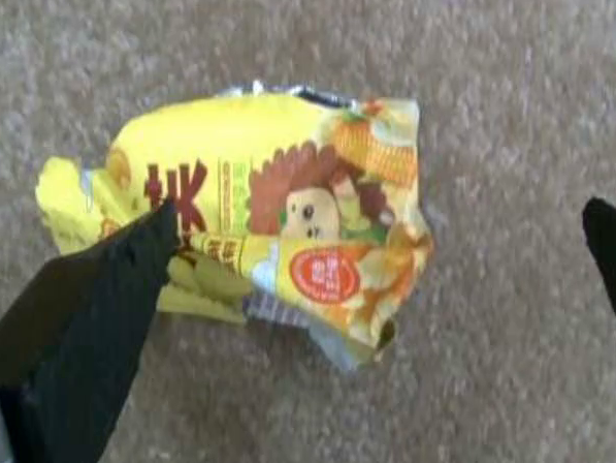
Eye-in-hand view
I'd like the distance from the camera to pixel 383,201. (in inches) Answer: 5.1 in.
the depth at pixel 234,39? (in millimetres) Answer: 179 mm.
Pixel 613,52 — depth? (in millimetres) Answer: 181 mm.
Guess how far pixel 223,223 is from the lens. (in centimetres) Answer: 13.1 cm.
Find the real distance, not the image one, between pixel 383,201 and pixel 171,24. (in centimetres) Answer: 9.8 cm.
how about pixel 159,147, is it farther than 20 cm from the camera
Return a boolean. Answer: False
